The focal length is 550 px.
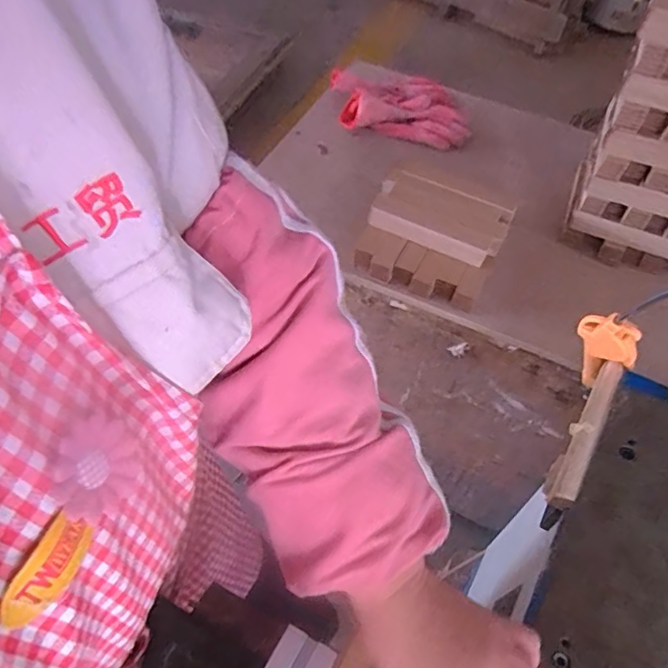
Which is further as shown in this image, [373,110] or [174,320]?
[373,110]

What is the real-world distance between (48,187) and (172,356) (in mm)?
75

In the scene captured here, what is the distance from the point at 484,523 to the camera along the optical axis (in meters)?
1.141

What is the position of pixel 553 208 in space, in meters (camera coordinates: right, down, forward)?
(0.329, -0.185, 0.826)

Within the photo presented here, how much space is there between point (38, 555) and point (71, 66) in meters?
0.158

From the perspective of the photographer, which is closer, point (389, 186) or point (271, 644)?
point (271, 644)

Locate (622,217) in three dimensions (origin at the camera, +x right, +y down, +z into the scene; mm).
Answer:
(369, -146, 701)

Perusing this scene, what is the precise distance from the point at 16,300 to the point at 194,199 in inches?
3.75

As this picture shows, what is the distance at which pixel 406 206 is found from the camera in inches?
29.00

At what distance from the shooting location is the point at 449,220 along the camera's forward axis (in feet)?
2.361

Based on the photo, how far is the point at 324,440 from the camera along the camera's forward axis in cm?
31.4

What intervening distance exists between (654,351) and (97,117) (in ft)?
2.507

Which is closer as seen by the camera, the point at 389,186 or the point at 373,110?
the point at 389,186

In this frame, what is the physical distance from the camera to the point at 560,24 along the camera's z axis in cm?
238.4

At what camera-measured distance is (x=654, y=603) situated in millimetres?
407

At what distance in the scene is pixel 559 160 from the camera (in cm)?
88.0

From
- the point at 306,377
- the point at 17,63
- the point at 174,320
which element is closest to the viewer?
the point at 17,63

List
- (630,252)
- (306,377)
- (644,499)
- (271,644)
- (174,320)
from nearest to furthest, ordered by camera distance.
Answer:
(174,320) < (306,377) < (271,644) < (644,499) < (630,252)

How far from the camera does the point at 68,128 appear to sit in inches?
7.41

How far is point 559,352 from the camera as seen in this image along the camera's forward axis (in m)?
0.662

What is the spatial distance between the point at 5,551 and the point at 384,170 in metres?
0.825

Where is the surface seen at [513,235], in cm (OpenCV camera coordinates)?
(26.4, -14.3, 80.9)

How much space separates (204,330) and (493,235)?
548 mm
